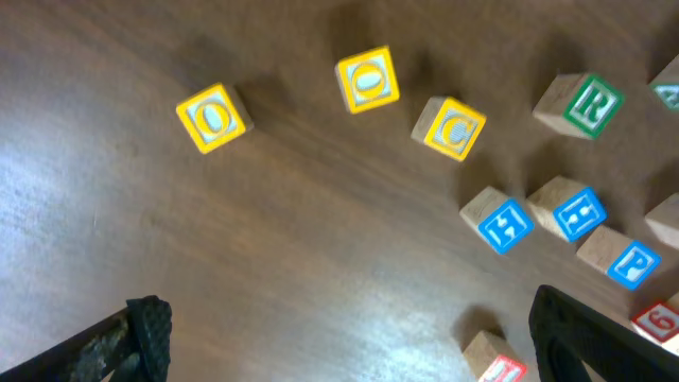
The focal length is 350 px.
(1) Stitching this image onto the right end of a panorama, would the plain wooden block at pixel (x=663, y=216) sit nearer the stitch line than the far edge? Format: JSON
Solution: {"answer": "no"}
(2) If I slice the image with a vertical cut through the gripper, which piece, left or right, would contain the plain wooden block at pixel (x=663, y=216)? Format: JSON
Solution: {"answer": "right"}
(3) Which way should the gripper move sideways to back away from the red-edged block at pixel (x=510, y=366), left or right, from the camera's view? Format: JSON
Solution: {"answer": "left"}
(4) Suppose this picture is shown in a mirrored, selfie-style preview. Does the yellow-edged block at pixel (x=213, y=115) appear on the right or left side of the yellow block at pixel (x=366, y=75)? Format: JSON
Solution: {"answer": "right"}
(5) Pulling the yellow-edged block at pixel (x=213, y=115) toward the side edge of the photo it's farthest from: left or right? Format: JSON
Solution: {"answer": "right"}
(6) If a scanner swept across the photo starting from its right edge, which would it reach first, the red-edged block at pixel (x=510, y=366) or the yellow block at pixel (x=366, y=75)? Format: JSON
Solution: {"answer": "the red-edged block"}
